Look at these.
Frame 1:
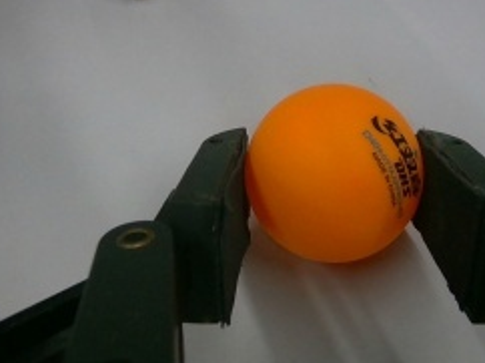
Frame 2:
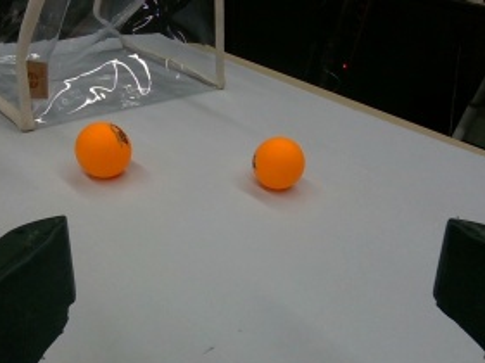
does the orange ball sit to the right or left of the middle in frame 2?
left

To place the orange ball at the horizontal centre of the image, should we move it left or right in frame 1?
left

